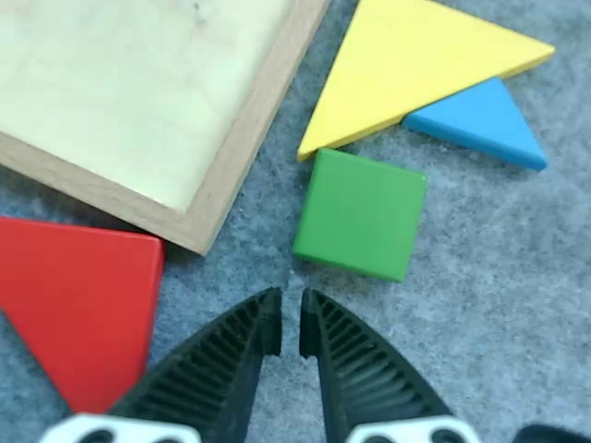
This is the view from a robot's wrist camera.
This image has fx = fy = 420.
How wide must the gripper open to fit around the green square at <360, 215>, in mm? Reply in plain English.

35 mm

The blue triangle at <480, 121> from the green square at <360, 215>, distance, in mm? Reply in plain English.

50 mm or so.

